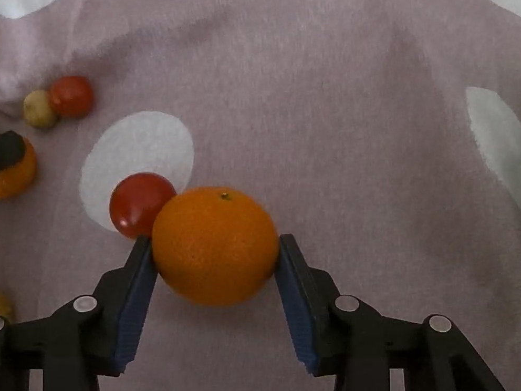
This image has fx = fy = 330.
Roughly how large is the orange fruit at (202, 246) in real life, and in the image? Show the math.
Physical span ~ 4.2 cm
Opposite edges: (152, 246), (278, 246)
Span in pixels = 278 - 152 = 126 px
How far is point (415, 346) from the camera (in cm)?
6.1
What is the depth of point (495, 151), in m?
0.09
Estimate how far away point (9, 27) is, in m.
0.19
